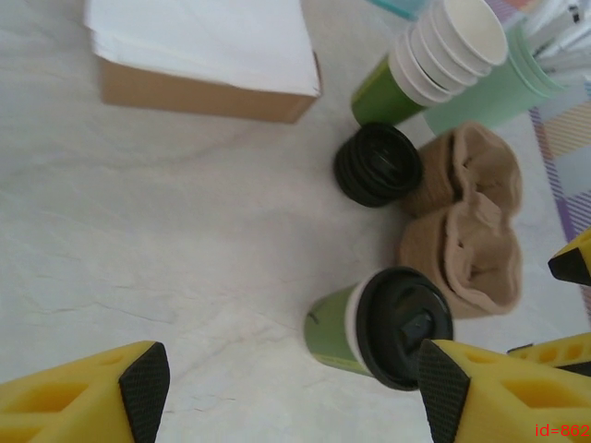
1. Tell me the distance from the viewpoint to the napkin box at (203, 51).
320 millimetres.
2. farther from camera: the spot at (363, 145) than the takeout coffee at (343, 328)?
Yes.
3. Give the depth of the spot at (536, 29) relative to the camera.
417 millimetres.
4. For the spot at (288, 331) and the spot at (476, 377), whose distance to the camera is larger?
The spot at (288, 331).
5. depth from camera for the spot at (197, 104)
351 millimetres.
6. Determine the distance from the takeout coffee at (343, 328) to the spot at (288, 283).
102 millimetres.
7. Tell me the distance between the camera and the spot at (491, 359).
75 millimetres.
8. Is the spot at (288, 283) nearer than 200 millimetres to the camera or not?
No.
